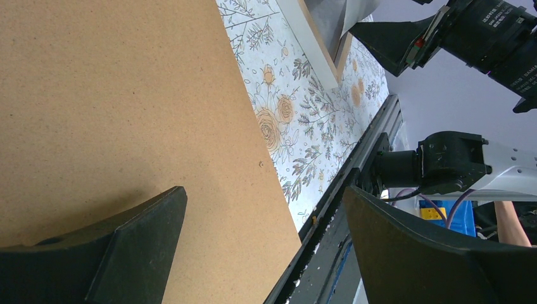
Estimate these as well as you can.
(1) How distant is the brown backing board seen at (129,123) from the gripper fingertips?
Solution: 8.3 cm
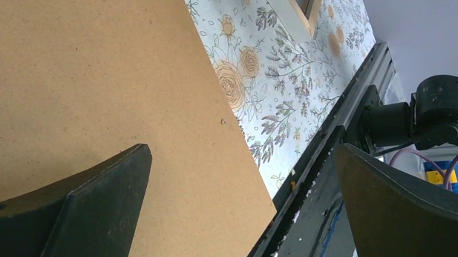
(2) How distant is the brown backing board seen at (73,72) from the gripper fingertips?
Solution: 9.8 cm
